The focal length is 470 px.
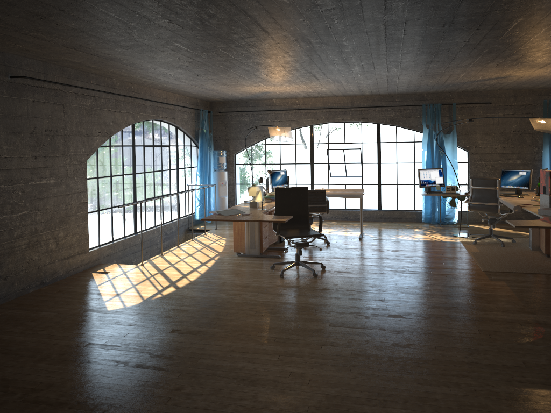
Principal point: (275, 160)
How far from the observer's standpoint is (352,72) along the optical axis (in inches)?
255

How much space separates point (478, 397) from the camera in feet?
9.31

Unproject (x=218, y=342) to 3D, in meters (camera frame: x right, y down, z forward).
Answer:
(-0.45, 1.42, 3.70)

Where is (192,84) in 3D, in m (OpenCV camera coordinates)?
(-1.29, -1.18, 7.36)

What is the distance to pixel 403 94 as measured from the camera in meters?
9.31

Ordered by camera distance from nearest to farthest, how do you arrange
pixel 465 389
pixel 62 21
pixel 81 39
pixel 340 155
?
pixel 465 389 → pixel 62 21 → pixel 81 39 → pixel 340 155

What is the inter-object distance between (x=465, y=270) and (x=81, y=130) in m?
5.02

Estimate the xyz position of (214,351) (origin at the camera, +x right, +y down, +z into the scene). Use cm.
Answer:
(-45, 143, 353)

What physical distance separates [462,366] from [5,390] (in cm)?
299

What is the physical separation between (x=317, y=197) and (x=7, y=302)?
14.0ft

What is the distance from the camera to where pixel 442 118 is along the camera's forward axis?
915 cm

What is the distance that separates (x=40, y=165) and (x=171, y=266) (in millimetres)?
2011

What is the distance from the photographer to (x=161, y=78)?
22.1 feet

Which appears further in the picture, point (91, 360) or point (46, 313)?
point (46, 313)

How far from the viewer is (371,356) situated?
135 inches

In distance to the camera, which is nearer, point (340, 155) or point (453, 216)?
point (453, 216)

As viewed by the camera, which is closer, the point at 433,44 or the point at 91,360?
the point at 91,360

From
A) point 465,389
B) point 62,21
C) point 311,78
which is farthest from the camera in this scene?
point 311,78

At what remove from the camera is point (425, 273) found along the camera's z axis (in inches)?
219

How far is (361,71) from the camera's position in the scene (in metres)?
6.35

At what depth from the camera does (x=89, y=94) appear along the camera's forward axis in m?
6.13

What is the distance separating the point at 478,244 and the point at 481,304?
9.33 feet

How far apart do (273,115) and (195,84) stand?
284 centimetres
